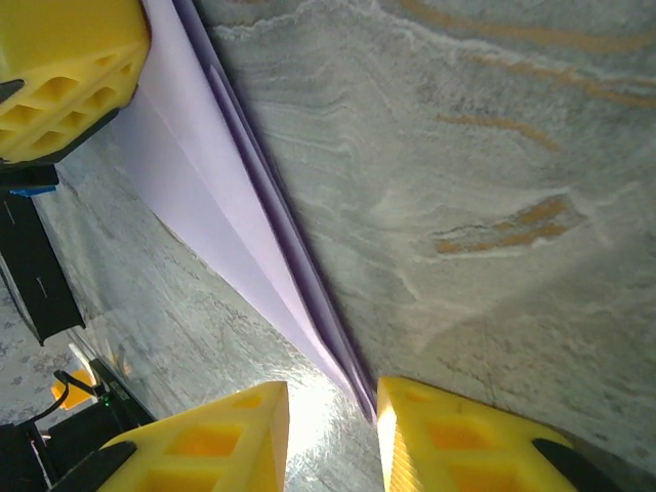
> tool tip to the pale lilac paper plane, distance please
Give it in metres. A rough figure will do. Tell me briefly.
About 0.08 meters from the pale lilac paper plane.
